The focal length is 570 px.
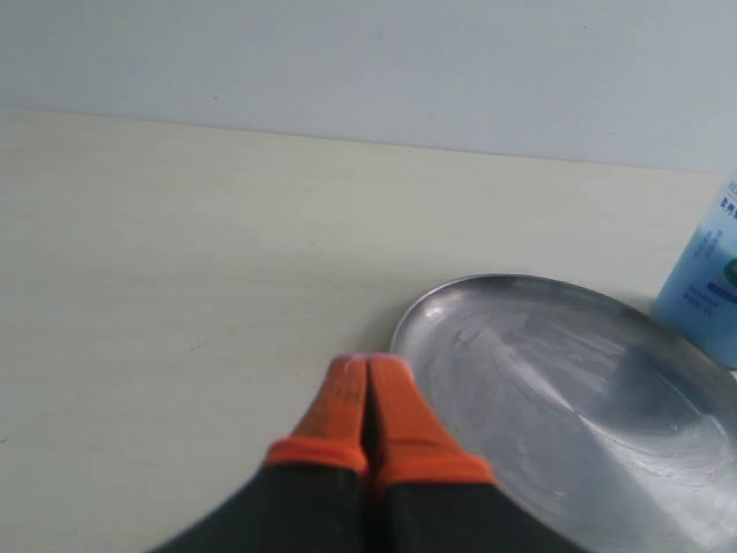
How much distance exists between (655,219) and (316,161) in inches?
14.87

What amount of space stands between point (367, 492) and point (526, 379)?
304 millimetres

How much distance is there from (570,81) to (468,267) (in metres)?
0.32

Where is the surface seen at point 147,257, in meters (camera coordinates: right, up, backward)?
(-0.167, -0.005, -0.435)

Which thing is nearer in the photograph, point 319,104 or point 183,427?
point 183,427

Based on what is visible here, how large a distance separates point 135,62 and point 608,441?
1.816ft

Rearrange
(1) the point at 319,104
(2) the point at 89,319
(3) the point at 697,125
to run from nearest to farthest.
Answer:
1. (2) the point at 89,319
2. (1) the point at 319,104
3. (3) the point at 697,125

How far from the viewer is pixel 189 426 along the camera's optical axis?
0.32m

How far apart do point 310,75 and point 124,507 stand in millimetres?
475

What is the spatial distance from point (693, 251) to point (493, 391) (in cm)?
20.2

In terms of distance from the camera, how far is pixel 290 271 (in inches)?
17.60

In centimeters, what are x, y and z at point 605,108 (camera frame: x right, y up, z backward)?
(29.2, 17.4, -70.0)

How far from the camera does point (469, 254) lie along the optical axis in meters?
0.51

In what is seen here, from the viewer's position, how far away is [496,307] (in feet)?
1.44

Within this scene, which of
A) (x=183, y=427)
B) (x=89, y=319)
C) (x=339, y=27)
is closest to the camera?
(x=183, y=427)

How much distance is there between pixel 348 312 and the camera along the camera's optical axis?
416 mm

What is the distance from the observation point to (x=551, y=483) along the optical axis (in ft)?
1.04

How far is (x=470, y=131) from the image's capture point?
2.276ft

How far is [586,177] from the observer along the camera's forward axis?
0.70 metres

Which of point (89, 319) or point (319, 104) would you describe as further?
point (319, 104)

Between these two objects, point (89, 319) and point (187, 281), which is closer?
point (89, 319)

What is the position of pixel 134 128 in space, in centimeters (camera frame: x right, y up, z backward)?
(-24.9, 13.1, -61.2)

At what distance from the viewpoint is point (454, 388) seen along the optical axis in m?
0.36
